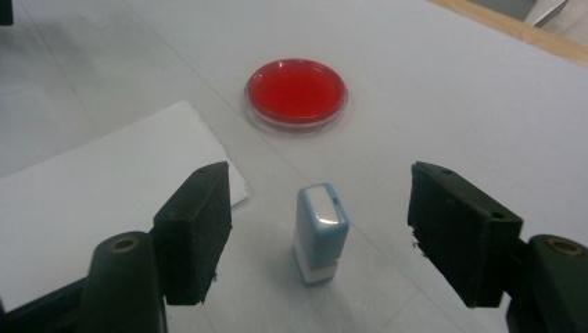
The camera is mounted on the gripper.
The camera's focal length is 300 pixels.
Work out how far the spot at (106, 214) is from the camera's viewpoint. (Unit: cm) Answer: about 17.8 cm
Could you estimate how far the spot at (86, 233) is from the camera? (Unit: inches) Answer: about 6.7 in
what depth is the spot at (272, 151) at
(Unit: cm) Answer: about 21.1 cm
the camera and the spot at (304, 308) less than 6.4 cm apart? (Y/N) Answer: N
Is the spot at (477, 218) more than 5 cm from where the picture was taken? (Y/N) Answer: Y
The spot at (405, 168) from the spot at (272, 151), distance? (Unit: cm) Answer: about 9.1 cm
